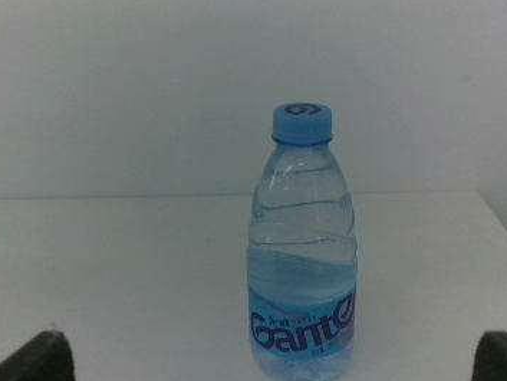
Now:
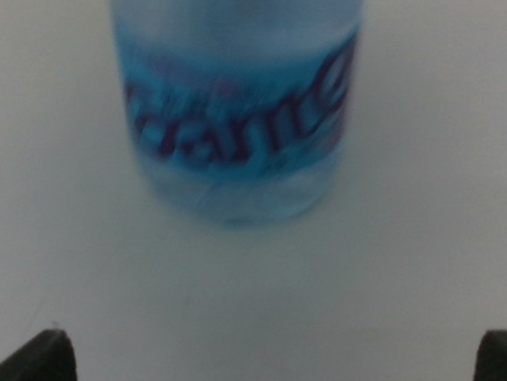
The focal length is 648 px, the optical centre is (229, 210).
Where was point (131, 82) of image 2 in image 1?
[254, 313]
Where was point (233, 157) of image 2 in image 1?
[299, 348]
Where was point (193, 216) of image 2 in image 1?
[279, 379]
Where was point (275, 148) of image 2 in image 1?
[318, 344]
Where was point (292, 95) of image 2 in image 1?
[324, 318]
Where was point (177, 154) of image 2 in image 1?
[274, 346]
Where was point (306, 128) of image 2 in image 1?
[331, 334]
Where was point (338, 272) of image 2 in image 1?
out of view
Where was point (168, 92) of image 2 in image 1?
[271, 317]
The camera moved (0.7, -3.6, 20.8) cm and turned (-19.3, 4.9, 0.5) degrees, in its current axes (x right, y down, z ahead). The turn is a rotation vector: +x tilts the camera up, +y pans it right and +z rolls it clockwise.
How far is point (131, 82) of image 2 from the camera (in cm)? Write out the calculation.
In image 1: (254, 313)
Lens distortion: small
With the camera's turn undone = (254, 313) rotated by (19.3, -4.9, -0.5) degrees = (198, 92)
Shift in x = 198 - 131 = 67 px
Pixels from centre = 198 - 229 = -31 px
Depth = (focal length * move right - pixels from centre * move ahead) / shift = (648 * 0.7 - (-31) * 20.8) / 67 = (453.6 - (-644.8)) / 67 = 1098.4 / 67 = 16.4 cm
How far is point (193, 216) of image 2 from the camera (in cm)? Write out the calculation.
In image 1: (279, 379)
Lens distortion: small
With the camera's turn undone = (279, 379) rotated by (19.3, -4.9, -0.5) degrees = (223, 156)
Shift in y = 156 - 216 = -60 px
Pixels from centre = 156 - 210 = -54 px
Depth = (focal length * move down - pixels from centre * move ahead) / shift = (648 * (-3.6) - (-54) * 20.8) / (-60) = (-2332.8 - (-1123.2)) / (-60) = -1209.6 / (-60) = 20.2 cm
